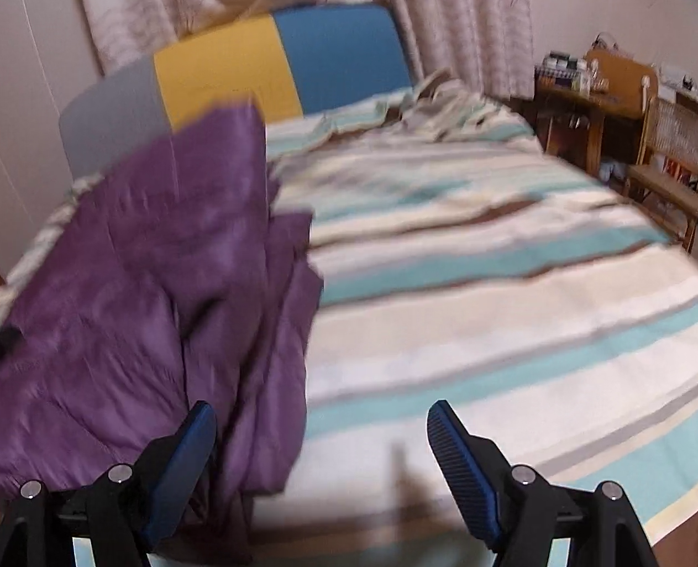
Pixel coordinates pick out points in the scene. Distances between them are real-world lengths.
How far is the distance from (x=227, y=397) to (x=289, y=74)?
39.03 inches

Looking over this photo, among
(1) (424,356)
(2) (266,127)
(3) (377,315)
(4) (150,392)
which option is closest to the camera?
(4) (150,392)

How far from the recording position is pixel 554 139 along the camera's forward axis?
3.955ft

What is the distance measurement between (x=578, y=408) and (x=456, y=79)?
0.922 meters

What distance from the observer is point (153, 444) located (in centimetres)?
7.6

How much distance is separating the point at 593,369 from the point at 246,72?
1.034m

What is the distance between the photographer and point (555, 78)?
1060 millimetres

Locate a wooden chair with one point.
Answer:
[673,171]

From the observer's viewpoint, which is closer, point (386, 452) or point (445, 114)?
point (386, 452)

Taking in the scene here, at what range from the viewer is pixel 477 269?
0.264 meters

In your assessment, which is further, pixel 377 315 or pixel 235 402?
pixel 377 315

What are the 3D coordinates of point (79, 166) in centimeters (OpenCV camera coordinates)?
(-82.1, -39.8, 77.4)

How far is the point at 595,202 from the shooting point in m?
0.328

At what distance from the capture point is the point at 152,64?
2.425ft

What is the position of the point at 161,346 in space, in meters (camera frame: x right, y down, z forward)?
(-0.083, 0.027, 0.134)

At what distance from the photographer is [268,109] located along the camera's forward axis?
88.4cm

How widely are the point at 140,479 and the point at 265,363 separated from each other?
115 millimetres

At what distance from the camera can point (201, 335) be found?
0.478 feet
